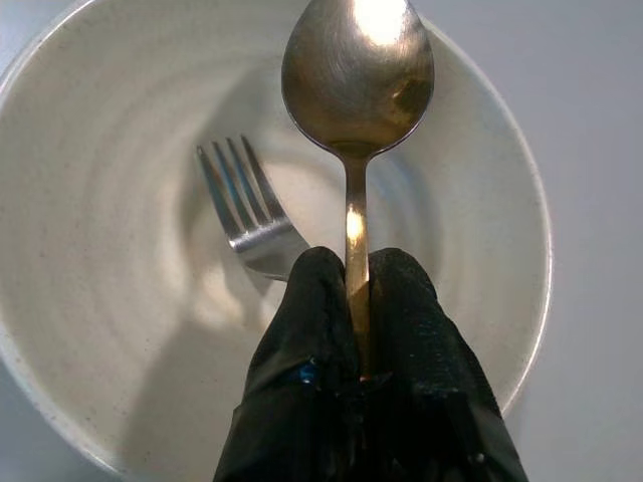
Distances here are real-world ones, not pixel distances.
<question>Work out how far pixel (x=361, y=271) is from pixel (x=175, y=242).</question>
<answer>around 7.3 centimeters</answer>
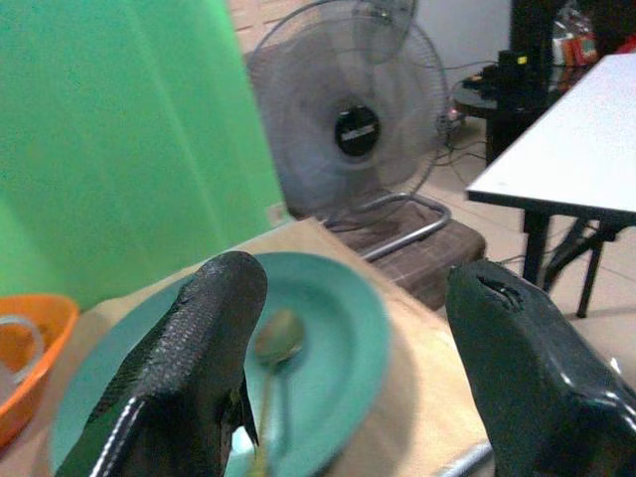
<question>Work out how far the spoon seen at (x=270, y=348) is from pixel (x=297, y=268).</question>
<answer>around 7.5 centimeters</answer>
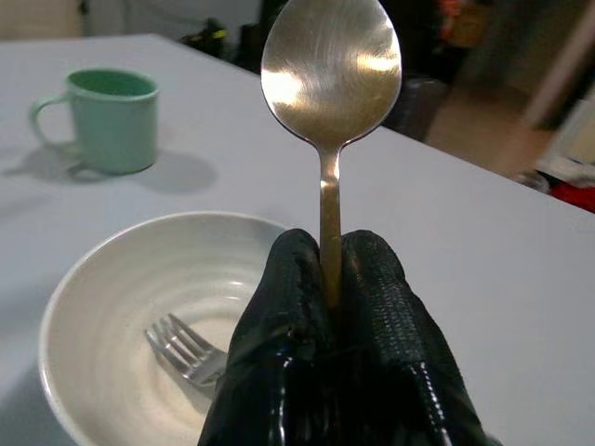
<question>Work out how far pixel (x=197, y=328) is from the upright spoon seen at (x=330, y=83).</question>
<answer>around 17.2 centimeters</answer>
